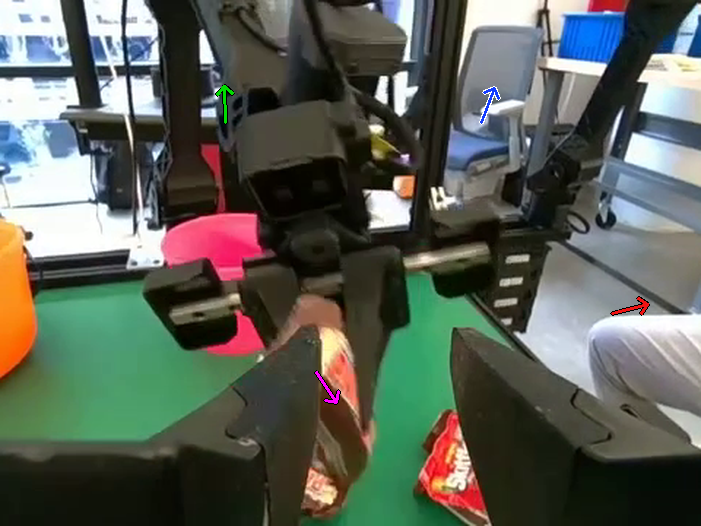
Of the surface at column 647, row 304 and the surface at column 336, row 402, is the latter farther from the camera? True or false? false
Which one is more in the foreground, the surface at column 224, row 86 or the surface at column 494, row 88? the surface at column 224, row 86
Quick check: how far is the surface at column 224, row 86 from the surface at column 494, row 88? 2.68 meters
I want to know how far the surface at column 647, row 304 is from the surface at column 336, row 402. 2.48 meters
